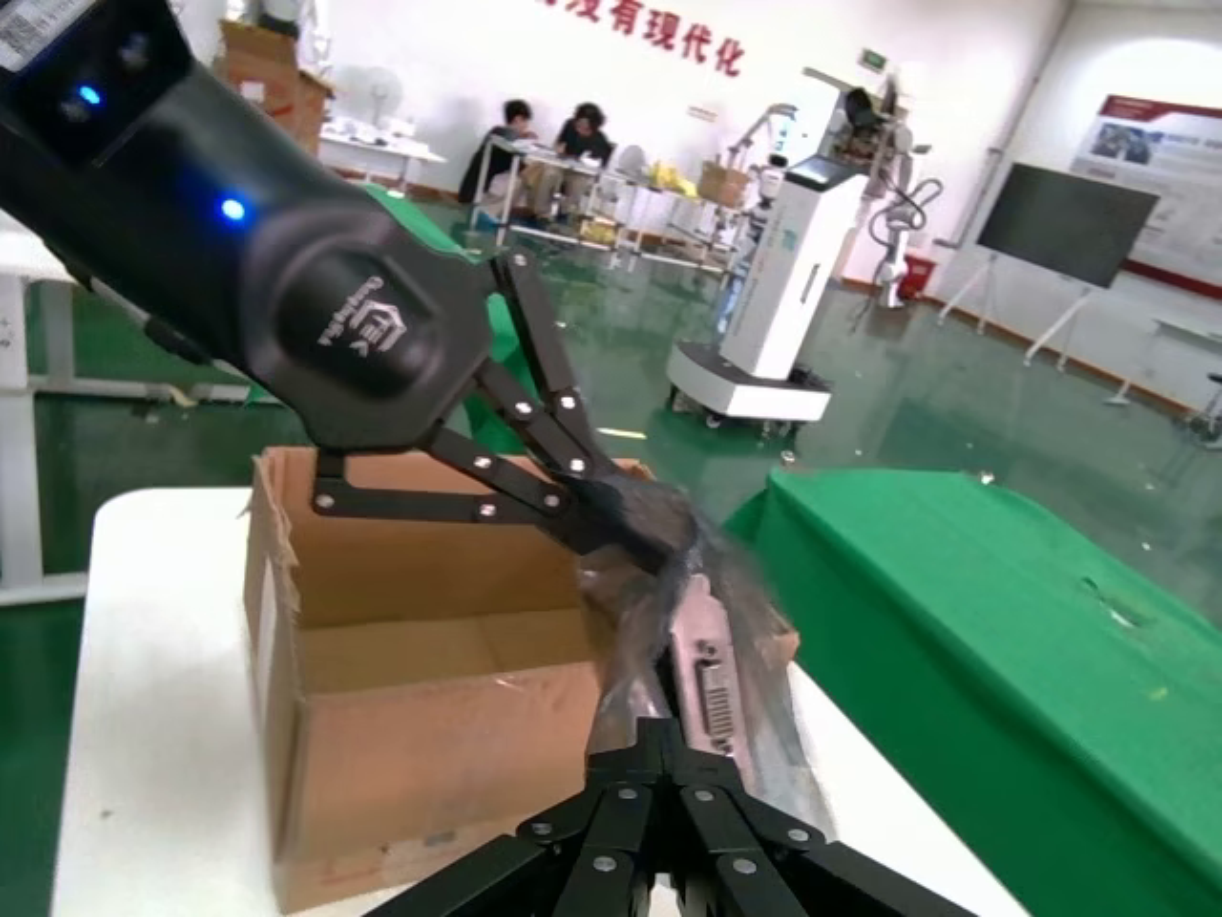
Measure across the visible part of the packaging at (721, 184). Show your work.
True span ~ 36.2 cm
Edges: (700, 177), (744, 192)
Apparent span = sqrt((744 - 700)**2 + (192 - 177)**2) = 46 px
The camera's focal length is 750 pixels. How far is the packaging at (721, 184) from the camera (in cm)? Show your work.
Depth = focal length * true span / apparent span = 750 * 36.2 / 46 = 590.2 cm
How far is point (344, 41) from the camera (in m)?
4.640
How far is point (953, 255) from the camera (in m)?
7.168
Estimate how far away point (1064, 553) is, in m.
1.279
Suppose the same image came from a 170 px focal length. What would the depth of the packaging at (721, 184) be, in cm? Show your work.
Depth = focal length * true span / apparent span = 170 * 36.2 / 46 = 133.8 cm
